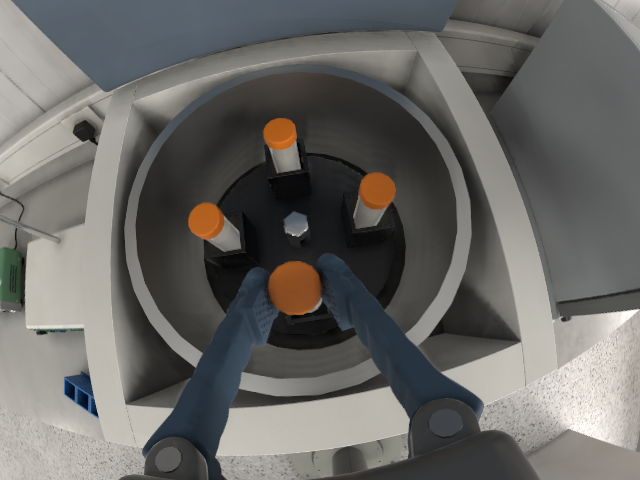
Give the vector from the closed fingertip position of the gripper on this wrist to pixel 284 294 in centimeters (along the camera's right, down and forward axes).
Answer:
(-0.5, 0.2, -2.0)

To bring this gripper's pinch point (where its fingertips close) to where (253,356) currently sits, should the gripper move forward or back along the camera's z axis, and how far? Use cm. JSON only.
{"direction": "forward", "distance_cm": 6.2}

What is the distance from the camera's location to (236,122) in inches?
11.49

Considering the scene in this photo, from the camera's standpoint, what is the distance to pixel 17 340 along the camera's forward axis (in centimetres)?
40.8

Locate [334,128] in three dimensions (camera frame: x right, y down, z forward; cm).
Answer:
(1.8, -13.7, 32.8)

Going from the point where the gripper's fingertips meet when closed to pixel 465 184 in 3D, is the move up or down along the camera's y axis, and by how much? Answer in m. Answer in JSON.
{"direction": "up", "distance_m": 0.074}

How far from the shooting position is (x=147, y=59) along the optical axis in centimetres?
20.9

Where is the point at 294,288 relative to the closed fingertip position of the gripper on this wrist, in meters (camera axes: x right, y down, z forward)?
(0.000, -0.001, -0.019)

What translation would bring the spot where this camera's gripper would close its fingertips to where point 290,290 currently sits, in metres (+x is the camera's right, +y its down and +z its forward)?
(-0.002, 0.000, -0.020)

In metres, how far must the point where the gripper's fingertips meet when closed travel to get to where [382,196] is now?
0.106

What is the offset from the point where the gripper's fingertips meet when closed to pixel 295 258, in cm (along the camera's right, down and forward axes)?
(-1.4, -0.6, 15.6)

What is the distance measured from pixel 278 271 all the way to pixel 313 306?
2.8cm

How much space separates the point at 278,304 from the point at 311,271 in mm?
26

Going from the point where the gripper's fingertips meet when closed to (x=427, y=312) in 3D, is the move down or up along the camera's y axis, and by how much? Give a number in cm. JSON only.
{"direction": "down", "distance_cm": 2.4}

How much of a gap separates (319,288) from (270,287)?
0.027 meters

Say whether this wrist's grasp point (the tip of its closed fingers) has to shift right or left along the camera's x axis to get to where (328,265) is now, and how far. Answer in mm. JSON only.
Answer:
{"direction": "right", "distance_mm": 19}

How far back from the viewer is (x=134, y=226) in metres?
0.207

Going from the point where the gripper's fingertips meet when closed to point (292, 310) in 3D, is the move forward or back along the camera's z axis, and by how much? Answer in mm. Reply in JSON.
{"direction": "back", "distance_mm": 23}

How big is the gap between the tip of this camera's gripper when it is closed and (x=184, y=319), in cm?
11.8

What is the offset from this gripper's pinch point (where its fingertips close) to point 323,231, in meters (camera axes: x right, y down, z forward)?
(0.019, -0.038, 0.164)
